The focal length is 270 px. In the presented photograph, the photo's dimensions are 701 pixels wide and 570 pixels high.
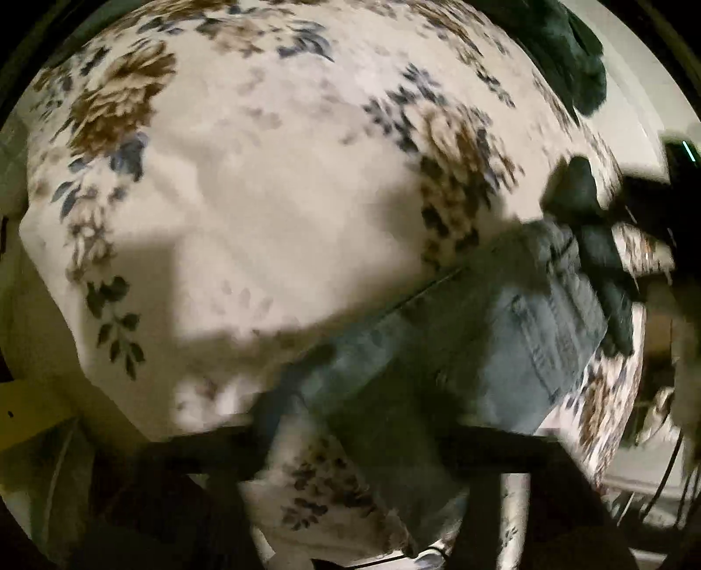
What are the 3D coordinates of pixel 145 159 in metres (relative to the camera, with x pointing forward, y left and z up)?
(0.138, 0.154, 0.103)

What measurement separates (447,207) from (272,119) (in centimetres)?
15.2

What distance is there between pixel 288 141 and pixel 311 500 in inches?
10.45

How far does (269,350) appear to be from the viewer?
161mm

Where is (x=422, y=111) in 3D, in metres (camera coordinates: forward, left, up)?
(0.202, -0.068, 0.173)

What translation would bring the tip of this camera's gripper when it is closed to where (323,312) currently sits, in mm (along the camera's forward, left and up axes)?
(38, 16, 24)

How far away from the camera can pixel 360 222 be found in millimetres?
175

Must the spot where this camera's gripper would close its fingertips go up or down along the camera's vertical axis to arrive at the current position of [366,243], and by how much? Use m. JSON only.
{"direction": "up", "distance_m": 0.069}

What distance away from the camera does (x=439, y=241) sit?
0.620 feet

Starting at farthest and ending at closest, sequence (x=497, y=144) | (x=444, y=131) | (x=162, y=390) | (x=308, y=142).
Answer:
(x=497, y=144), (x=444, y=131), (x=308, y=142), (x=162, y=390)

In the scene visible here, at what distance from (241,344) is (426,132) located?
0.742 feet

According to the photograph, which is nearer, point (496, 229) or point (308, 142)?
point (308, 142)

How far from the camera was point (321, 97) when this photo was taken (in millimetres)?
172

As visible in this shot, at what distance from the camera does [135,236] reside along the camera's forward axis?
139mm

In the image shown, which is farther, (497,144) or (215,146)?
(497,144)

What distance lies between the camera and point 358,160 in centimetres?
17.8

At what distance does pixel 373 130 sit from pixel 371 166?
0.036 m

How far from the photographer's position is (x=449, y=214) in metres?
0.195

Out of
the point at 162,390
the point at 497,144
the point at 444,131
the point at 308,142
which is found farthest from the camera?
the point at 497,144

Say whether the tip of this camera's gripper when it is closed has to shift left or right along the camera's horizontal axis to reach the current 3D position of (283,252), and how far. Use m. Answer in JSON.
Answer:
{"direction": "left", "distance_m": 0.041}

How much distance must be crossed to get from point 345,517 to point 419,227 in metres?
0.236

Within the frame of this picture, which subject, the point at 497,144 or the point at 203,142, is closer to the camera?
the point at 203,142

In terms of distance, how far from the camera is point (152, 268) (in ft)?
0.467

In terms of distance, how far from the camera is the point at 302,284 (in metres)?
0.166

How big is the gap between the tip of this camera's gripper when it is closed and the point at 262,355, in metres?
0.062

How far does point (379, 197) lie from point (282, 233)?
0.072 meters

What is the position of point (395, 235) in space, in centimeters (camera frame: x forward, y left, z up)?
(18.1, -3.2, 4.2)
